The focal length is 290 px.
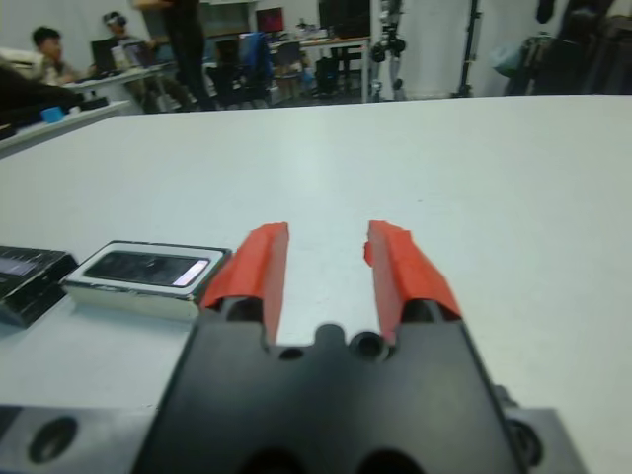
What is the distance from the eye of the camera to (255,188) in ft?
1.131

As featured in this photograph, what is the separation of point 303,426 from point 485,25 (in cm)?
346.6

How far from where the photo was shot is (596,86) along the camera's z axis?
146.0cm

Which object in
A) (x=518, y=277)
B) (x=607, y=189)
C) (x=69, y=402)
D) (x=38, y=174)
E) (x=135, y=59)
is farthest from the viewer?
(x=135, y=59)

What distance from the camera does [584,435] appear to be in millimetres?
110

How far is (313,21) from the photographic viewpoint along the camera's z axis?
10.157 ft

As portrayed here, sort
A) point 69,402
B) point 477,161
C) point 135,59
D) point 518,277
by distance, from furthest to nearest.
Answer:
point 135,59 → point 477,161 → point 518,277 → point 69,402

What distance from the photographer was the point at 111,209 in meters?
0.326

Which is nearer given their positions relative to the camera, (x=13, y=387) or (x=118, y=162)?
(x=13, y=387)

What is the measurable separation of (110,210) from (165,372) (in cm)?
25.6

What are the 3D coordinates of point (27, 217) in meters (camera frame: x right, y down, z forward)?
(-0.338, -0.043, 0.326)

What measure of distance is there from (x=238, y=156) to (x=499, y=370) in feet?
1.428

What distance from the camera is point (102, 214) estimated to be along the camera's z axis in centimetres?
31.7

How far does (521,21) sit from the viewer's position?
239.1cm

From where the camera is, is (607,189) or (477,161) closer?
(607,189)

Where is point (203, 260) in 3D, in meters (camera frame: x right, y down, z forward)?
(-0.080, 0.003, 0.194)

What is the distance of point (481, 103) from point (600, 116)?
203 mm

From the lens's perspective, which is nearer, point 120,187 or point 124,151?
point 120,187

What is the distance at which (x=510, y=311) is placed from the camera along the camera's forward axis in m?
0.164

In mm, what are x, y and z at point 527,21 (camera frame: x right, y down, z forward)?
(1677, -1947, 2378)

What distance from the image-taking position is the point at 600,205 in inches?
9.93

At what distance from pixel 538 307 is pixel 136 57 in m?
3.592

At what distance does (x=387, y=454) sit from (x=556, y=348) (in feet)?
0.477
